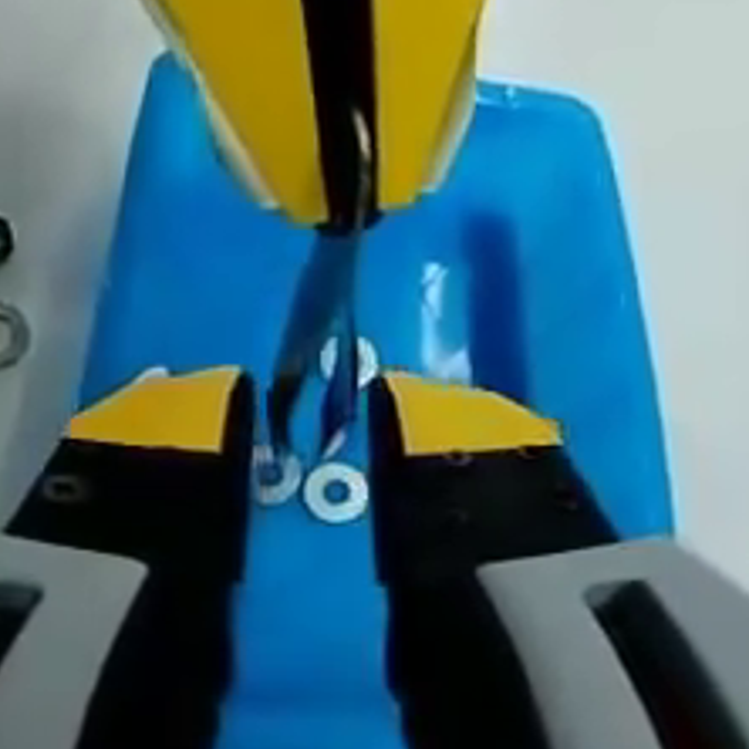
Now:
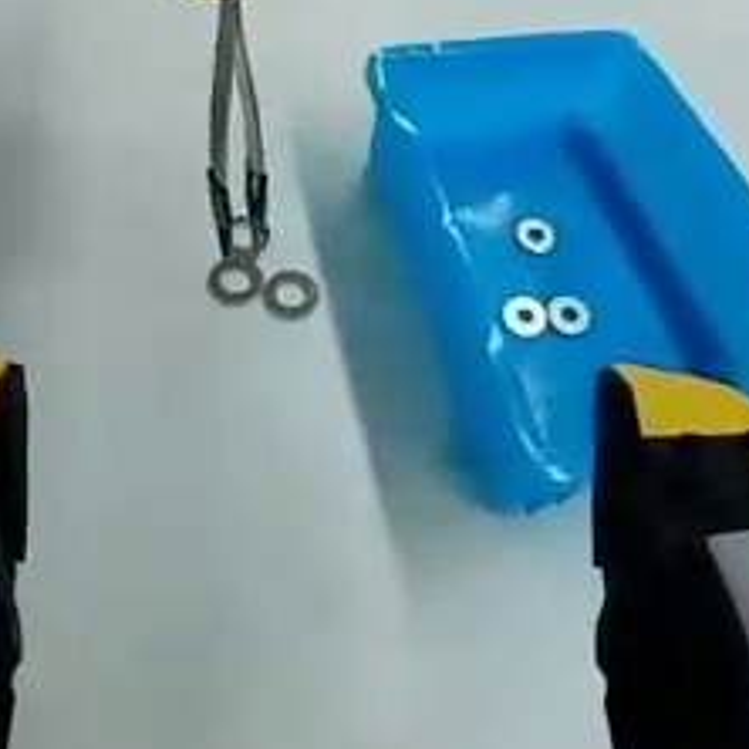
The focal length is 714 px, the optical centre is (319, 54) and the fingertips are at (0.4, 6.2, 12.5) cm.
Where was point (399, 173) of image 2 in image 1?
[173, 216]
